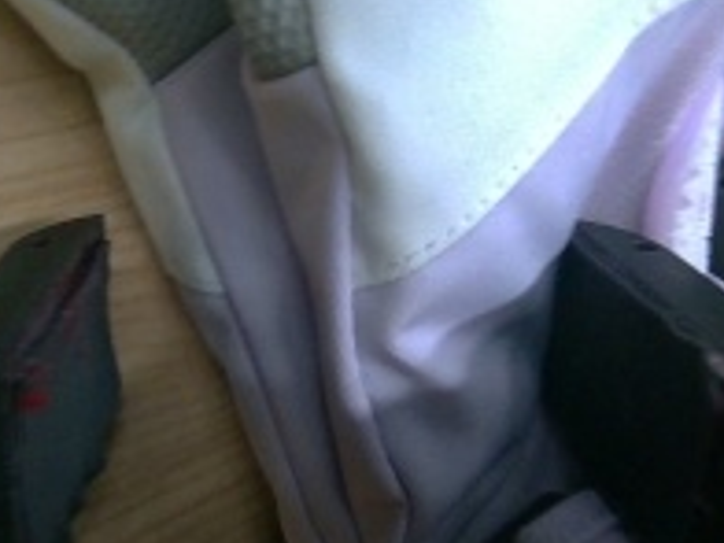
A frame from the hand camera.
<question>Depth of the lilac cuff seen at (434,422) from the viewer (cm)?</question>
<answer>About 9.2 cm.</answer>
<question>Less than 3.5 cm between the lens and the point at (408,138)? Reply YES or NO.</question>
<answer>NO.</answer>
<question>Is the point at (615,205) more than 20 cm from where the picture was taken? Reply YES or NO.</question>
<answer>NO.</answer>
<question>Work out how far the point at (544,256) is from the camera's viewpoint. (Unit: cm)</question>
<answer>About 9.4 cm.</answer>
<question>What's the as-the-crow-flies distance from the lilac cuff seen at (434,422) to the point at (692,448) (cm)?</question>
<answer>About 2.7 cm.</answer>
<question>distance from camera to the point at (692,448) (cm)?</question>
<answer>About 7.5 cm.</answer>
